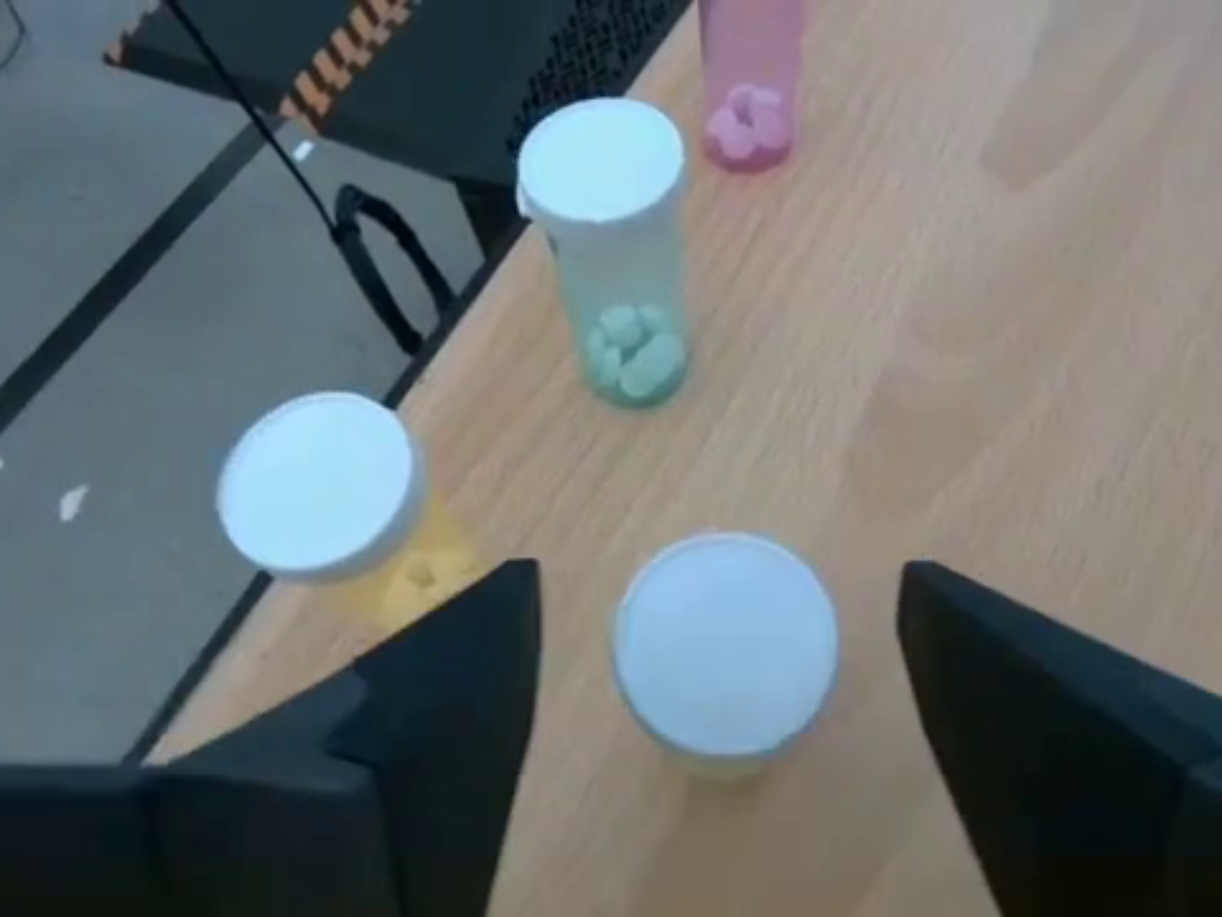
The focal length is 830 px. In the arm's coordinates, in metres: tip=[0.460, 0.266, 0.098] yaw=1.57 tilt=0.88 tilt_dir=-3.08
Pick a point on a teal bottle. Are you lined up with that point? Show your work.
Teal bottle: at (604, 243)
Spot straight below the gripper: (719, 610)
Offset right in the picture ≈ -0.016 m
Offset up in the picture ≈ 0.062 m
Picture right, in the arm's axes = (cos(yaw), sin(yaw)) = (cos(1.57), sin(1.57)) = (0.001, 1.000)
Picture up, in the arm's axes = (-sin(yaw), cos(yaw)) = (-1.000, 0.001)
Move = offset right × picture right + offset up × picture up = -0.016 × (0.001, 1.000) + 0.062 × (-1.000, 0.001) = (-0.062, -0.016) m
Goal = tip + move = (0.460, 0.266) + (-0.062, -0.016) = (0.398, 0.250) m
Length of the move = √((-0.062)² + (-0.016)²) = 0.064 m
Lined up (within 0.02 m)? 0.064 ≥ 0.02, so no
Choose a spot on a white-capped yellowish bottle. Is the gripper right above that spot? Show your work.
White-capped yellowish bottle: at (724, 645)
Spot straight below the gripper: (719, 610)
Offset right in the picture ≈ 0.000 m
Offset up in the picture ≈ -0.008 m
Picture right, in the arm's axes = (cos(yaw), sin(yaw)) = (cos(1.57), sin(1.57)) = (0.001, 1.000)
Picture up, in the arm's axes = (-sin(yaw), cos(yaw)) = (-1.000, 0.001)
Move = offset right × picture right + offset up × picture up = 0.000 × (0.001, 1.000) + (-0.008) × (-1.000, 0.001) = (0.008, 0.000) m
Goal = tip + move = (0.460, 0.266) + (0.008, 0.000) = (0.468, 0.266) m
Length of the move = √(0.008² + 0.000²) = 0.008 m
Lined up (within 0.02 m)? 0.008 < 0.02, so yes
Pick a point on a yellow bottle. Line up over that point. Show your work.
Yellow bottle: at (322, 485)
Spot straight below the gripper: (719, 610)
Offset right in the picture ≈ -0.052 m
Offset up in the picture ≈ 0.015 m
Picture right, in the arm's axes = (cos(yaw), sin(yaw)) = (cos(1.57), sin(1.57)) = (0.001, 1.000)
Picture up, in the arm's axes = (-sin(yaw), cos(yaw)) = (-1.000, 0.001)
Move = offset right × picture right + offset up × picture up = -0.052 × (0.001, 1.000) + 0.015 × (-1.000, 0.001) = (-0.015, -0.052) m
Goal = tip + move = (0.460, 0.266) + (-0.015, -0.052) = (0.445, 0.214) m
Length of the move = √((-0.015)² + (-0.052)²) = 0.054 m
Lined up already (within 0.02 m)? 0.054 ≥ 0.02, so no
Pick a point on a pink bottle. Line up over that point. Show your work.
Pink bottle: at (752, 75)
Spot straight below the gripper: (719, 610)
Offset right in the picture ≈ 0.014 m
Offset up in the picture ≈ 0.136 m
Picture right, in the arm's axes = (cos(yaw), sin(yaw)) = (cos(1.57), sin(1.57)) = (0.001, 1.000)
Picture up, in the arm's axes = (-sin(yaw), cos(yaw)) = (-1.000, 0.001)
Move = offset right × picture right + offset up × picture up = 0.014 × (0.001, 1.000) + 0.136 × (-1.000, 0.001) = (-0.136, 0.014) m
Goal = tip + move = (0.460, 0.266) + (-0.136, 0.014) = (0.324, 0.280) m
Length of the move = √((-0.136)² + 0.014²) = 0.137 m
Lined up already (within 0.02 m)? 0.137 ≥ 0.02, so no
